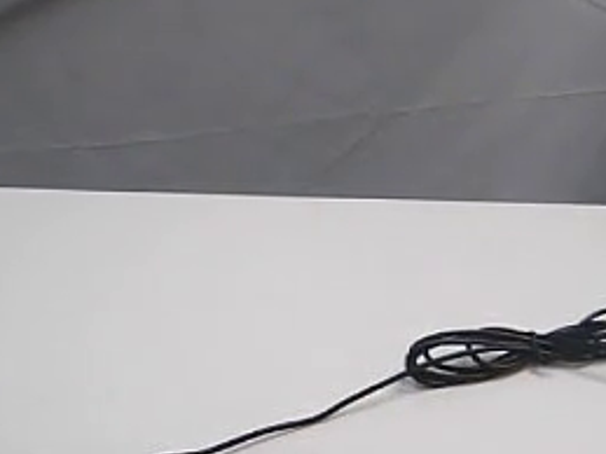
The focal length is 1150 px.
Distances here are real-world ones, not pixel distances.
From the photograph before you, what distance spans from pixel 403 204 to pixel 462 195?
49.0 cm

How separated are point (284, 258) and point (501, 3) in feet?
1.736

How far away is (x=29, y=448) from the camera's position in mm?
492

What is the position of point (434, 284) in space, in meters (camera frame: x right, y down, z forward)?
(0.068, 0.030, 0.596)

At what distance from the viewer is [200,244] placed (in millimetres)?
663

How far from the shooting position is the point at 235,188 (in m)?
1.234

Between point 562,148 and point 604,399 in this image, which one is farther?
point 562,148

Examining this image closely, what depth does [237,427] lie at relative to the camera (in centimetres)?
49.3

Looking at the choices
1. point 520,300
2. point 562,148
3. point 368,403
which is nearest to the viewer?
point 368,403

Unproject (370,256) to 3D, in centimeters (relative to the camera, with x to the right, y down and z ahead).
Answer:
(3.7, 1.6, 63.0)

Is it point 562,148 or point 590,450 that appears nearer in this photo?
point 590,450

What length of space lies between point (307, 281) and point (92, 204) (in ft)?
0.583

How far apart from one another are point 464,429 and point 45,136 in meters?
0.869

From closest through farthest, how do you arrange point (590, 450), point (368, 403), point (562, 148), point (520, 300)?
point (590, 450) < point (368, 403) < point (520, 300) < point (562, 148)

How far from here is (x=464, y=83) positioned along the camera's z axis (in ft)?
3.671

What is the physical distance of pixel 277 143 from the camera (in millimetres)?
1200

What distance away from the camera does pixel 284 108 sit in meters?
1.182

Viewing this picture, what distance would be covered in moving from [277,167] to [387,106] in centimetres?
13.7

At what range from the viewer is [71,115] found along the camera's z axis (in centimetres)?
124.1

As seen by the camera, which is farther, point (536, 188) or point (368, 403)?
point (536, 188)

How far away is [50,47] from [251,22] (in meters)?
0.210

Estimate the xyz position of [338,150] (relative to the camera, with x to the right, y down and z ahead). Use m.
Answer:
(0.036, -0.077, 1.187)

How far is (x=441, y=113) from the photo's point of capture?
3.739 ft
